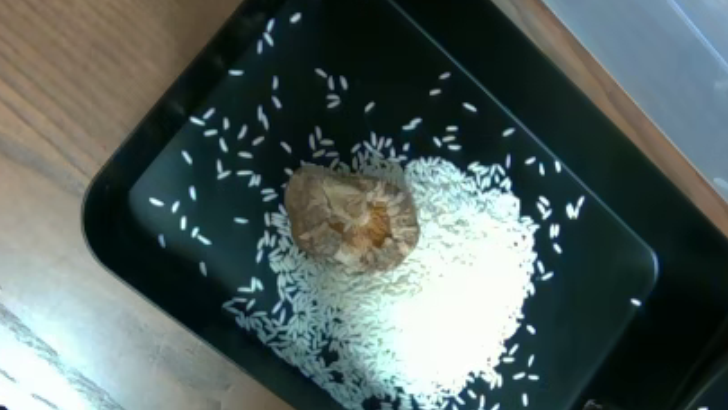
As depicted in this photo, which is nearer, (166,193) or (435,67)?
(166,193)

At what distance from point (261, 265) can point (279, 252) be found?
1.0cm

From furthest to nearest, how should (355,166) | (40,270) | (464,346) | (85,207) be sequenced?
(464,346) > (355,166) > (40,270) > (85,207)

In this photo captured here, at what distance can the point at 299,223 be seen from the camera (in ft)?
0.83

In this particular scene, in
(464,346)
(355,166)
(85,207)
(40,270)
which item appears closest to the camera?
(85,207)

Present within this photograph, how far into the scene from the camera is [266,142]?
266 millimetres

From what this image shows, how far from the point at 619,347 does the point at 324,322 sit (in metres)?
0.17

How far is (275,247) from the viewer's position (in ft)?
0.88

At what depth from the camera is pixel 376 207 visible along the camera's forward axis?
0.867 ft

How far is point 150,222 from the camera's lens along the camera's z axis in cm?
24.9

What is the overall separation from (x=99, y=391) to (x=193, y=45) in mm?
160

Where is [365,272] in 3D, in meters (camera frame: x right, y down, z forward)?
(0.000, 0.032, 0.279)

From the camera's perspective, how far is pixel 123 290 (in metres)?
0.25

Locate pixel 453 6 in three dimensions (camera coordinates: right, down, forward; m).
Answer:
(0.039, -0.089, 0.272)

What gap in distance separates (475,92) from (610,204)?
0.318 ft

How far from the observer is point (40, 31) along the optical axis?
9.35 inches

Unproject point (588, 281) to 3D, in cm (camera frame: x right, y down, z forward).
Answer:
(11.9, 4.1, 32.5)

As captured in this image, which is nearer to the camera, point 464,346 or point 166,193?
point 166,193

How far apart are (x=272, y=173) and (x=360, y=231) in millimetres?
48

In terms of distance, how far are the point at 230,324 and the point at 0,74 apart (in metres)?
0.15

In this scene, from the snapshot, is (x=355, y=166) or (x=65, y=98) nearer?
(x=65, y=98)

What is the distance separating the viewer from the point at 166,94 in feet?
0.76

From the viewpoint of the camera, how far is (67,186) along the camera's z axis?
0.24m
